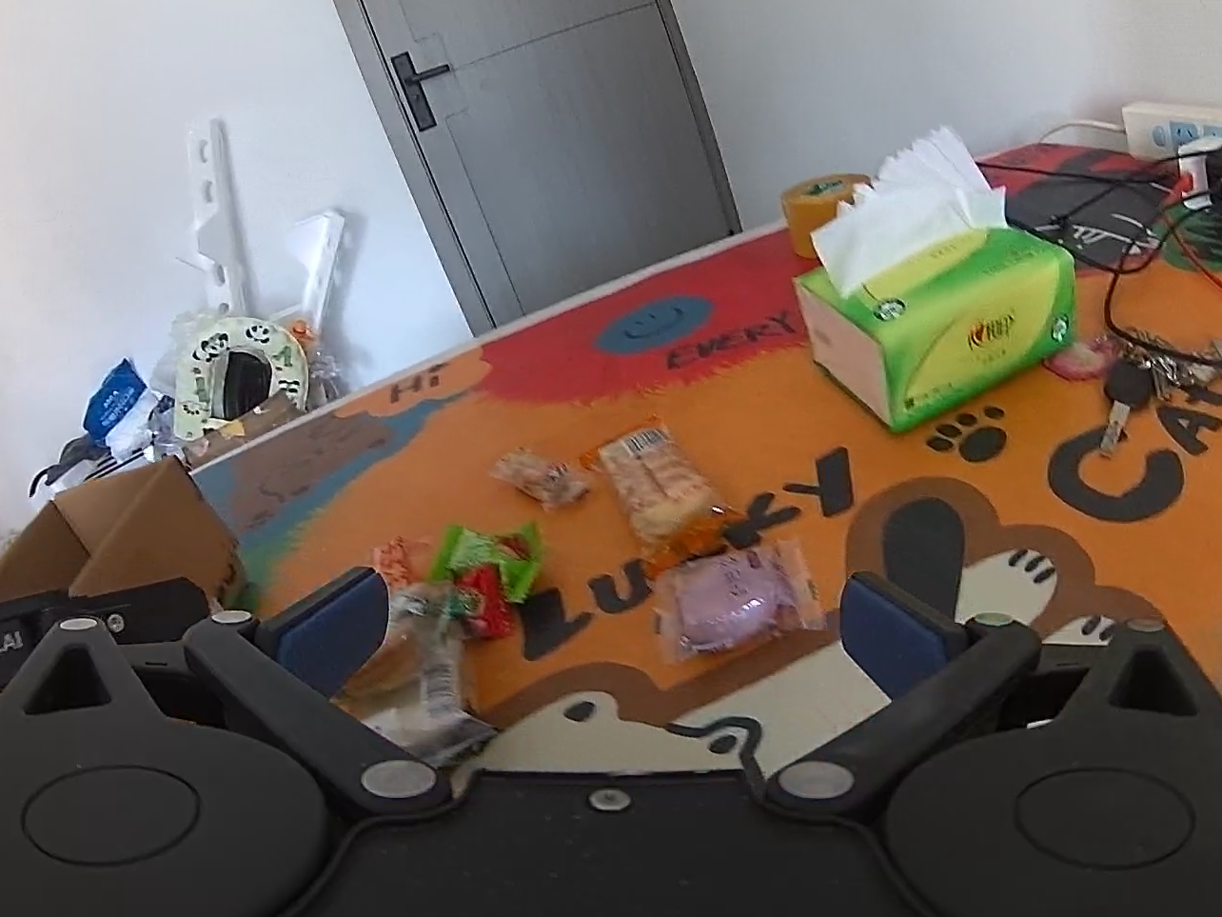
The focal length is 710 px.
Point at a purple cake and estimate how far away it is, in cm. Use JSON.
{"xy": [733, 602], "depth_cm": 25.2}
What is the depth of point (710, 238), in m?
2.126
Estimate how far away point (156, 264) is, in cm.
177.9
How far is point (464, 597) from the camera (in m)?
0.305
